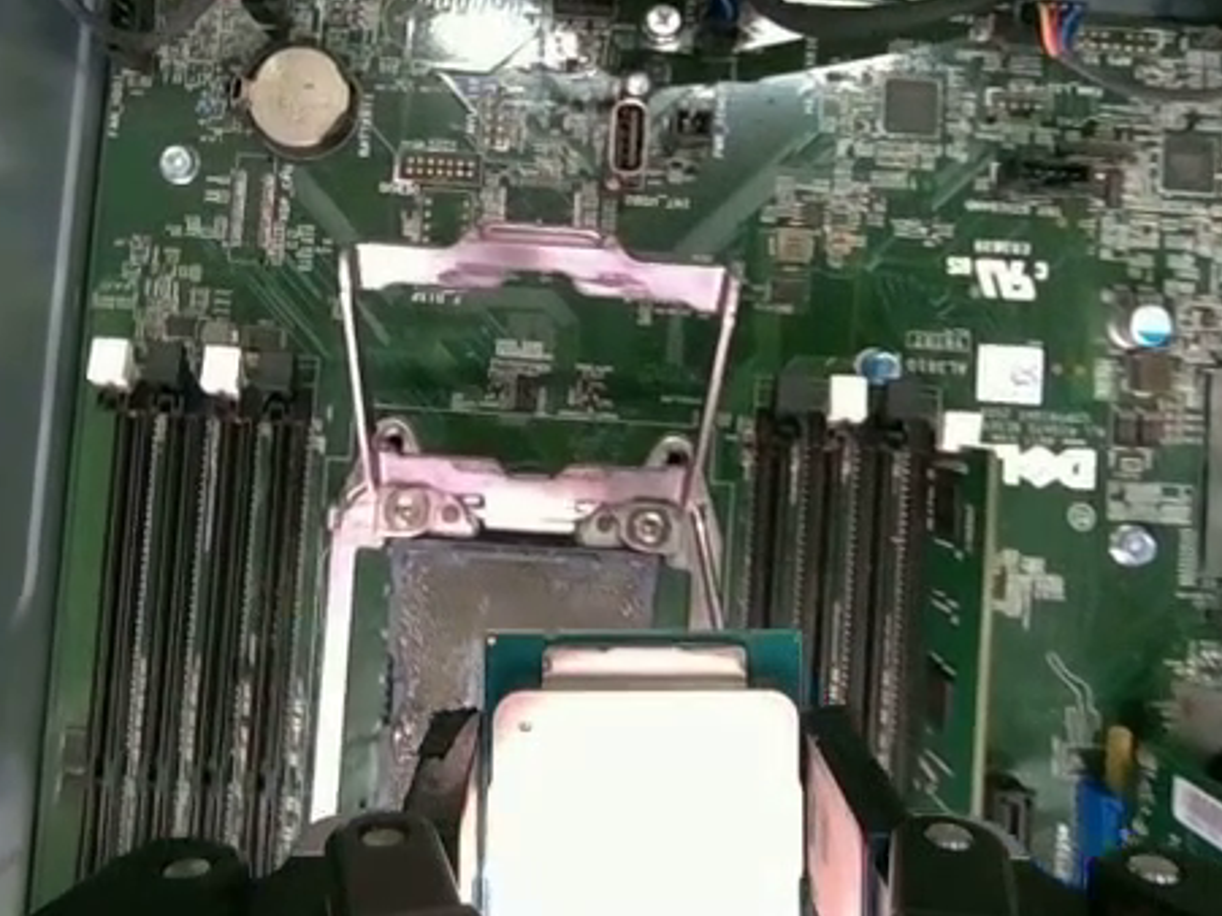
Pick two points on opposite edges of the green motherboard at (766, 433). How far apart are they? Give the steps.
Real size: about 22.5 cm
Endpoints: (77, 433), (1207, 433)
Size in the image = 1207 - 77 = 1130 px
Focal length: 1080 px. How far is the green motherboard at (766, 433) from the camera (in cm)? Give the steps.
Depth = focal length * real size / size in the image = 1080 * 22.5 / 1130 = 21.5 cm
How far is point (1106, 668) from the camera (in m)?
0.213
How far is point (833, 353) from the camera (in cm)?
21.6
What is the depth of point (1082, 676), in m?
0.213
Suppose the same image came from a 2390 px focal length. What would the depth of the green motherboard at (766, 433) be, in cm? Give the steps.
Depth = focal length * real size / size in the image = 2390 * 22.5 / 1130 = 47.6 cm
